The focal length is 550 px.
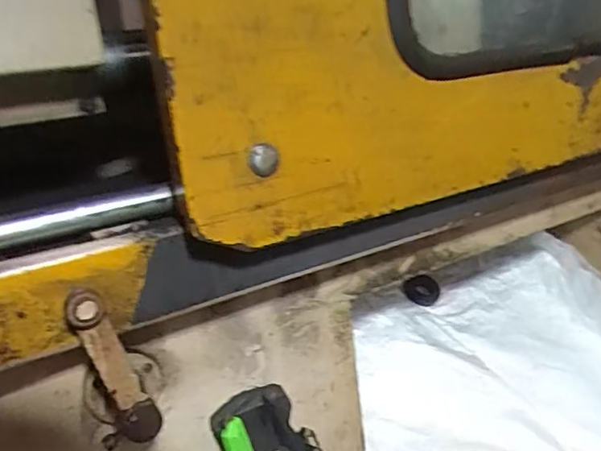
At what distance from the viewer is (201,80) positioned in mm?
472

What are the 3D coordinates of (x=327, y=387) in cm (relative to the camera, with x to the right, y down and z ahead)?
(3.5, 21.1, 72.1)

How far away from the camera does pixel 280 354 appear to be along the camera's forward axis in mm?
679

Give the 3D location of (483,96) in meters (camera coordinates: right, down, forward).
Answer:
(0.209, -0.147, 0.631)

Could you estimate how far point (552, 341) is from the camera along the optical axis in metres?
1.101

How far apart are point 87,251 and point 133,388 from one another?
12.9cm

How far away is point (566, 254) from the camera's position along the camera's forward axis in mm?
1136

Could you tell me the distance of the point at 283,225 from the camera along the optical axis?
1.728 ft

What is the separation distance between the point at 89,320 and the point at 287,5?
31.9 cm

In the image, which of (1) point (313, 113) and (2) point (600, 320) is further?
(2) point (600, 320)

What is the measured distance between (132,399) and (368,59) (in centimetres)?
39.9

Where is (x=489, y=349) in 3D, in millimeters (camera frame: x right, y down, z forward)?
(362, 238, 1059)

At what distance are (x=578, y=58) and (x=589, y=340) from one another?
25.02 inches

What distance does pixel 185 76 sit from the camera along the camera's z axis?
463mm

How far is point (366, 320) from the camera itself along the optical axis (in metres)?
1.001

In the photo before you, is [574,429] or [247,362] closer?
[247,362]

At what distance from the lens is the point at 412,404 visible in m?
0.922

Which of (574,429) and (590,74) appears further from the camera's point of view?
(574,429)

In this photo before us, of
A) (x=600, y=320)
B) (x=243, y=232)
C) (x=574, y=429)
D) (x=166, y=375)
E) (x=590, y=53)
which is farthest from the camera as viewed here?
(x=600, y=320)

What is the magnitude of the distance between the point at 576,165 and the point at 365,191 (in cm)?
34.7

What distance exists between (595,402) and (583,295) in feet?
0.697

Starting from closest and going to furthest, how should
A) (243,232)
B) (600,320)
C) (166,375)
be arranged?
(243,232) → (166,375) → (600,320)

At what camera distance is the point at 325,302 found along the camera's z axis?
69.6cm
